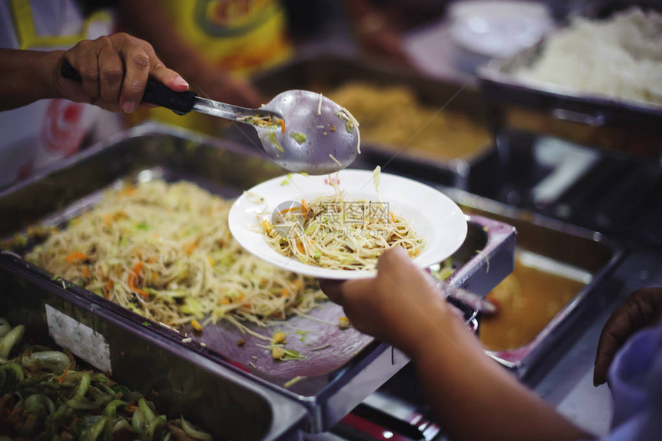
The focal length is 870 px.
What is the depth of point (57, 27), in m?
1.128
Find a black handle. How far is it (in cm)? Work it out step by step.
Position in the image: (151, 93)
Edges: (60, 70), (192, 104)
Size in the image = √((192 − 60)² + (104 − 70)²) = 136 px
Physical size ≈ 12.9 cm
Distance from the camera = focal length × physical size / size in the image = 870 × 12.9 / 136 = 82.5 cm
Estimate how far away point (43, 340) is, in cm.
88.1
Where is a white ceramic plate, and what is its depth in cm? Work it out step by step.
Position in the image: (357, 186)
Edges: (230, 213), (463, 216)
Size in the image = √((463 − 230)² + (216 − 213)²) = 233 px
Physical size ≈ 22.2 cm
Distance from the camera = focal length × physical size / size in the image = 870 × 22.2 / 233 = 82.9 cm
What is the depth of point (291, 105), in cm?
80.0
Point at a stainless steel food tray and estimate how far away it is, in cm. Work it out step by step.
Position in the image: (386, 75)
Edges: (259, 75), (493, 149)
Size in the image = √((493 − 259)² + (149 − 75)²) = 245 px
Physical size ≈ 43.5 cm
Distance from the camera = focal length × physical size / size in the image = 870 × 43.5 / 245 = 154.5 cm
